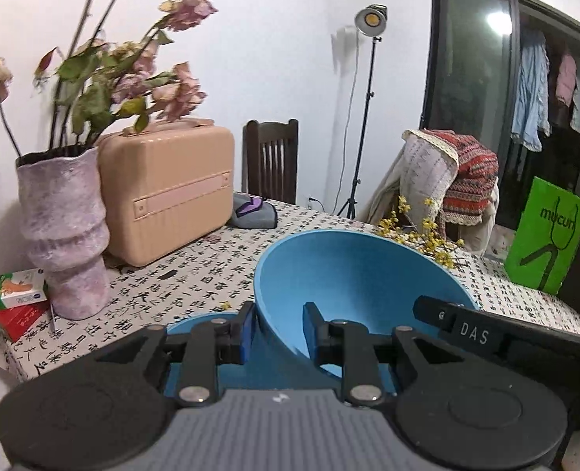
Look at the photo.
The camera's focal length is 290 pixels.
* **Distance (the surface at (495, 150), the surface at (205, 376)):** 2.342 meters
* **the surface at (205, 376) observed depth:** 0.066 meters
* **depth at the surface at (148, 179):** 0.442 meters
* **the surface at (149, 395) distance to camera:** 0.054 meters
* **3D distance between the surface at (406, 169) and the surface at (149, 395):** 1.292 meters
